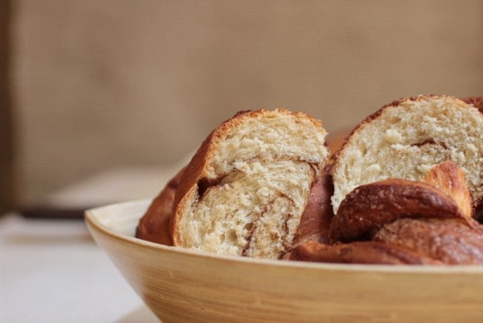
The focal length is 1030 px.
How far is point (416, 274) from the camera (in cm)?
39.8
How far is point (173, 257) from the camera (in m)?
0.45
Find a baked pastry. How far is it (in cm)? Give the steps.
Pixel: (249, 185)
Opposite edges: (191, 247), (313, 119)
Apparent size = sqrt((313 - 191)^2 + (247 - 119)^2) = 177 px
Real size: about 9.5 cm
Depth = focal length * real size / apparent size = 1030 * 9.5 / 177 = 55.3 cm
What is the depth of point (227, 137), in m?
0.55
